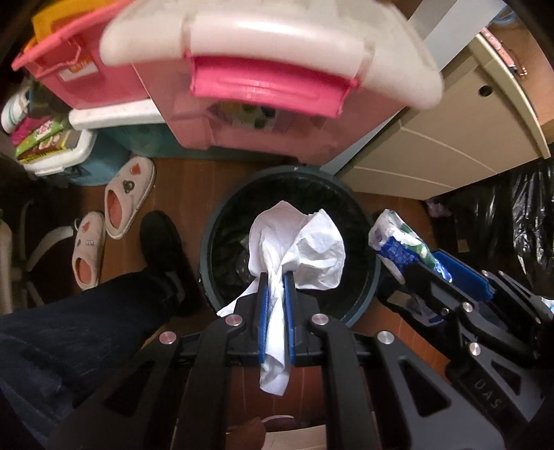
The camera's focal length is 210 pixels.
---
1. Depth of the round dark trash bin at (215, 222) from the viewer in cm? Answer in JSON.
{"estimate_cm": 27.7}
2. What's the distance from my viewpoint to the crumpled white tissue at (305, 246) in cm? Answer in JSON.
{"estimate_cm": 11.0}
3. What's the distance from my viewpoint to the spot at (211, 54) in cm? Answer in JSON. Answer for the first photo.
{"estimate_cm": 9.2}
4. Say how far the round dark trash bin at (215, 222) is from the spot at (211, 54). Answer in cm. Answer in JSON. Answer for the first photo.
{"estimate_cm": 21.3}
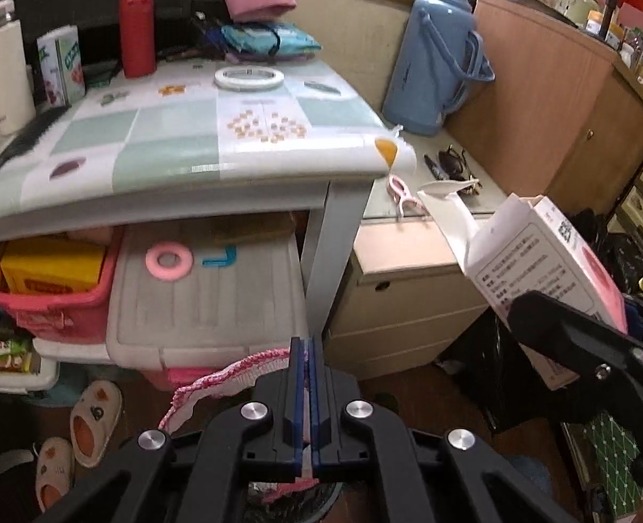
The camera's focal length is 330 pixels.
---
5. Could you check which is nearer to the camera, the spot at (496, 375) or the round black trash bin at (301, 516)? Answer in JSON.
{"estimate": "round black trash bin at (301, 516)"}
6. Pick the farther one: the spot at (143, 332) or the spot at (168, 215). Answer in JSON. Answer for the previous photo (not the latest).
{"estimate": "spot at (168, 215)"}
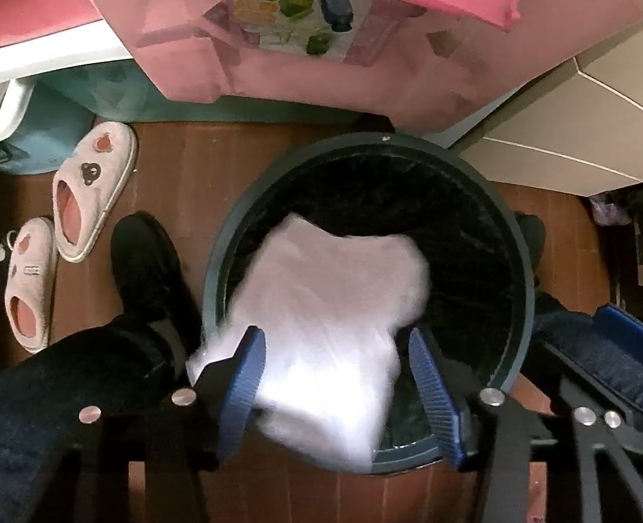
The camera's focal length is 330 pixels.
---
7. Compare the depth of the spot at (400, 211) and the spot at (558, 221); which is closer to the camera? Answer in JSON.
{"estimate": "spot at (400, 211)"}
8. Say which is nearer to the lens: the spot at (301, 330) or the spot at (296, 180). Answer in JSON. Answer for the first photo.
{"estimate": "spot at (301, 330)"}
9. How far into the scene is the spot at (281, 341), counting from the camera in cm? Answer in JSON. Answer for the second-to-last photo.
{"estimate_cm": 39.2}
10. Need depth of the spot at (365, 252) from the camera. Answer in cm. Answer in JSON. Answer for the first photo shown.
{"estimate_cm": 33.0}
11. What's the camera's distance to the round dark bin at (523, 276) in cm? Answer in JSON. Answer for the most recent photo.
{"estimate_cm": 25.0}
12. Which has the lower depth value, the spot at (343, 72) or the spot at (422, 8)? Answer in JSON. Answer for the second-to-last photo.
{"estimate": "spot at (422, 8)"}
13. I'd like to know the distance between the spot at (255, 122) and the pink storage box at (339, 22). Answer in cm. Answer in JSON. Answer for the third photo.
{"estimate_cm": 46.1}
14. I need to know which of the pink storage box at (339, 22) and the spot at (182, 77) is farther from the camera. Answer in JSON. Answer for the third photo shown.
{"estimate": "spot at (182, 77)"}
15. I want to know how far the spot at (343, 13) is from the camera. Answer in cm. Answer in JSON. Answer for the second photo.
{"estimate_cm": 57.6}
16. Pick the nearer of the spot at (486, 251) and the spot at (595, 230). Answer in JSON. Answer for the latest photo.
{"estimate": "spot at (486, 251)"}
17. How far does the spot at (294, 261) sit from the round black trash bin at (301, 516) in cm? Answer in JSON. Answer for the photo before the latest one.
{"estimate_cm": 44.4}
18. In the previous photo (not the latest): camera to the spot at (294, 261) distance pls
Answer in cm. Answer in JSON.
{"estimate_cm": 48.0}
